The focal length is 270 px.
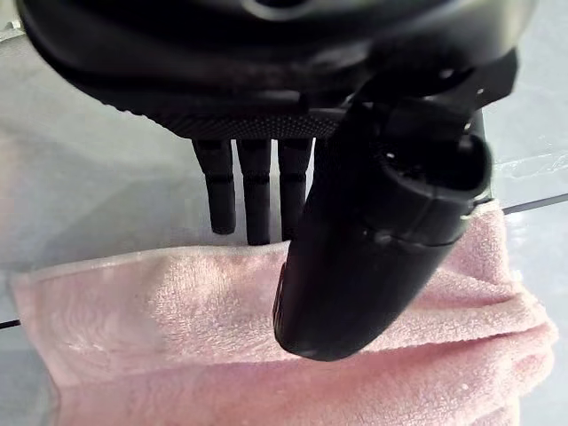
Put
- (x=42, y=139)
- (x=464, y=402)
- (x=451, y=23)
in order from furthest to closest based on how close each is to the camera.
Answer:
(x=42, y=139) → (x=464, y=402) → (x=451, y=23)

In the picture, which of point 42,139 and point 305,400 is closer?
point 305,400

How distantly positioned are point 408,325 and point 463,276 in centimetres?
3.9

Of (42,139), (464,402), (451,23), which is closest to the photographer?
(451,23)

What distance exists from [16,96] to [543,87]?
1.265 ft

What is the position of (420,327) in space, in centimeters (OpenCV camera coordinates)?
(6.3, 5.4, 14.1)

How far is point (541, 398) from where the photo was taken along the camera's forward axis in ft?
0.722

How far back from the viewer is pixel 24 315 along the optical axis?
0.526 ft

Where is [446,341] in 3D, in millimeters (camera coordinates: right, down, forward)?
(78, 62, 142)

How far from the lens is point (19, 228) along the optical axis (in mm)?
197

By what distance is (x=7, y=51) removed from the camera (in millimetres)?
185

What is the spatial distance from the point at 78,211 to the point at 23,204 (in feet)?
0.134

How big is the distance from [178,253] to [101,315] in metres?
0.054

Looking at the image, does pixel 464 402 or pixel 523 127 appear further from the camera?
pixel 523 127

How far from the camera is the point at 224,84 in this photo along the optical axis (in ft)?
0.163

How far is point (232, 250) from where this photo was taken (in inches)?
6.41

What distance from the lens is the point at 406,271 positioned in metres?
0.063

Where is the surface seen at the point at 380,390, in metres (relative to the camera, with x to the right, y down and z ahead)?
(0.043, 0.087, 0.141)

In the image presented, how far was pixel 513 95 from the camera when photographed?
0.202m

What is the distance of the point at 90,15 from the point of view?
39 mm

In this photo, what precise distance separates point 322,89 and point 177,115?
33 millimetres

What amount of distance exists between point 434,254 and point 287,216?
8.8 cm

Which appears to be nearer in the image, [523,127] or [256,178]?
[256,178]
